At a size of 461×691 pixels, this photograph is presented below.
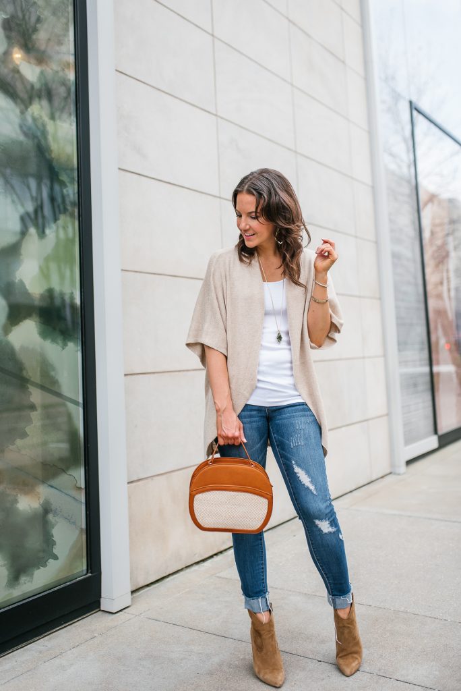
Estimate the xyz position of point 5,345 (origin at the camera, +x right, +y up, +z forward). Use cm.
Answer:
(-100, 0, 257)

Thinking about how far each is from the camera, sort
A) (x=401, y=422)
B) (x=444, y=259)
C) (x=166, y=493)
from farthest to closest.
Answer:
(x=444, y=259), (x=401, y=422), (x=166, y=493)

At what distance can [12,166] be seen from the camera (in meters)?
2.66

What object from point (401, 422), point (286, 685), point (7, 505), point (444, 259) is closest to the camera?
point (286, 685)

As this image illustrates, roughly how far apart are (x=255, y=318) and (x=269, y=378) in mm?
233

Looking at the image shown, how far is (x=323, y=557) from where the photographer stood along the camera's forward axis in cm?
214

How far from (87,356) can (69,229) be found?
0.64 m

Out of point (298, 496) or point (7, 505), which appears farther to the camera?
point (7, 505)

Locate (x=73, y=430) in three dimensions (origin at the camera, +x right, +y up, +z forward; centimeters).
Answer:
(-77, -42, 287)

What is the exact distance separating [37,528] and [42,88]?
82.8 inches

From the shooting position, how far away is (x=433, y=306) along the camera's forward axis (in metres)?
7.20

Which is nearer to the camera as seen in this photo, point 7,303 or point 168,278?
point 7,303

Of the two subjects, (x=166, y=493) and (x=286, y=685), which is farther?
(x=166, y=493)

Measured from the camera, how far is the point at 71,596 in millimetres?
2744

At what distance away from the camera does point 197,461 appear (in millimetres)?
3555

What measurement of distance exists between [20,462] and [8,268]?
2.86 feet

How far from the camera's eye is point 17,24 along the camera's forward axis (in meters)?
2.75

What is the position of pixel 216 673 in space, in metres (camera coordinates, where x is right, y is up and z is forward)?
(-0.05, -1.24, 2.20)

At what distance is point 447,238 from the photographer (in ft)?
25.7

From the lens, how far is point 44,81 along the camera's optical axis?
2852 millimetres

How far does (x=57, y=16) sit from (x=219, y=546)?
3106mm

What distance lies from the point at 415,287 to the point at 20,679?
18.8 feet

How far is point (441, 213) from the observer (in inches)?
302
